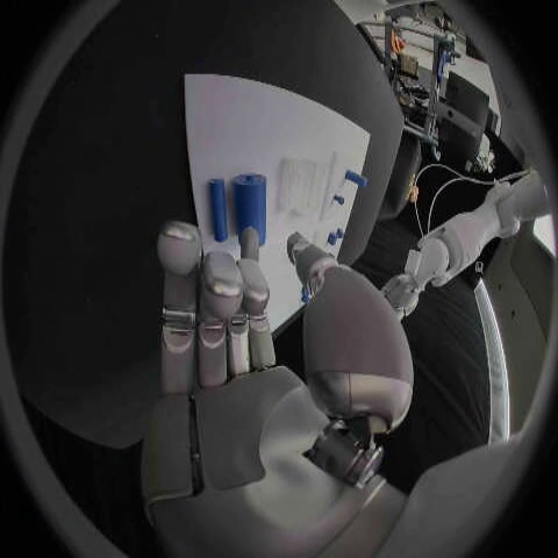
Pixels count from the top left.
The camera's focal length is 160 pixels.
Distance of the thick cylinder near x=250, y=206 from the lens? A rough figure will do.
approx. 140 mm
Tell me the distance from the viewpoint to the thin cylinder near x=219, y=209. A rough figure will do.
approx. 137 mm
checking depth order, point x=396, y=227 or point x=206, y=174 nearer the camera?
point x=206, y=174
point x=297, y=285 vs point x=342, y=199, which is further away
point x=297, y=285
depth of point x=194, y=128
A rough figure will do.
approx. 95 mm
